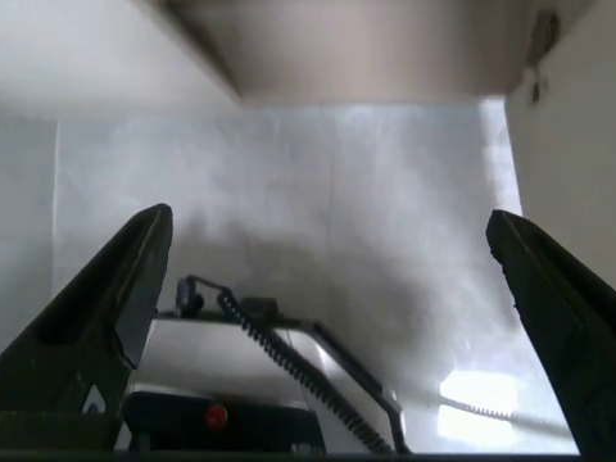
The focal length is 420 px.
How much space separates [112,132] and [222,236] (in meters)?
0.31

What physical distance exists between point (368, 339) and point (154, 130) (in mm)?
560

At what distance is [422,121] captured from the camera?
2.348 feet

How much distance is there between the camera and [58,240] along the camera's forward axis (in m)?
0.85

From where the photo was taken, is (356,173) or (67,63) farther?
(356,173)

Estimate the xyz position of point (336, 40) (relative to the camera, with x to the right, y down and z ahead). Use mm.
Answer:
(41, -274, 602)

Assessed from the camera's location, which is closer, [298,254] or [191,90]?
[191,90]

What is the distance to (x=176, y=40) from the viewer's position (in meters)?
0.43

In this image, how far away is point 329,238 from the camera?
749 mm

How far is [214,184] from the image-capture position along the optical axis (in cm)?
78.4

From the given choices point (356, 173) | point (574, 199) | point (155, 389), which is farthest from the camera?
point (356, 173)

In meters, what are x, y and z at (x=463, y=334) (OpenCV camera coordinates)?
(0.262, 0.174, 0.709)

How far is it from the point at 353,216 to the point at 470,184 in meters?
0.20

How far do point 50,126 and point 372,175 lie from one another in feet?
2.08

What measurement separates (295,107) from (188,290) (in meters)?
0.38

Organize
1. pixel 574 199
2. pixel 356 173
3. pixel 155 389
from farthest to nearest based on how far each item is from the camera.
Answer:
pixel 356 173 → pixel 155 389 → pixel 574 199

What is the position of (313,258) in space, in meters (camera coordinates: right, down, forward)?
(0.010, 0.049, 0.755)

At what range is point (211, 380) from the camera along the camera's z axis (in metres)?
0.54

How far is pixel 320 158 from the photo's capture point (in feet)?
2.46

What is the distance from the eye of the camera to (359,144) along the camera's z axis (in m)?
0.73

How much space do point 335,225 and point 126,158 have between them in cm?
43.0

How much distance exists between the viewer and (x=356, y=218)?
739mm

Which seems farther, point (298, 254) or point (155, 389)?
point (298, 254)
